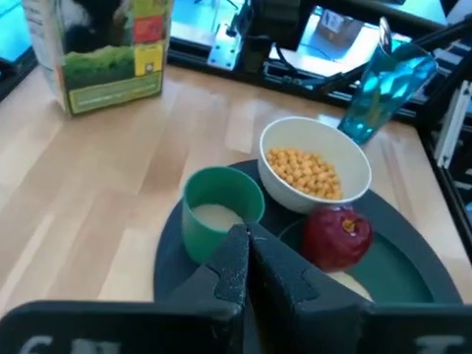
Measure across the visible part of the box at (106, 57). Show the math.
Real size ≈ 18.0 cm
Opposite edges: (36, 57), (164, 57)
Apparent size = 164 - 36 = 128 px
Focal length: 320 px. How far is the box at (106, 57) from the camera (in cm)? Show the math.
Depth = focal length · real size / apparent size = 320 · 18.0 / 128 = 45.0 cm
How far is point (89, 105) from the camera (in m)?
0.477
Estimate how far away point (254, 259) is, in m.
0.087
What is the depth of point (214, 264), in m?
0.074
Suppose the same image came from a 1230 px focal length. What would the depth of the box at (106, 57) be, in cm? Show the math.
Depth = focal length · real size / apparent size = 1230 · 18.0 / 128 = 173.0 cm
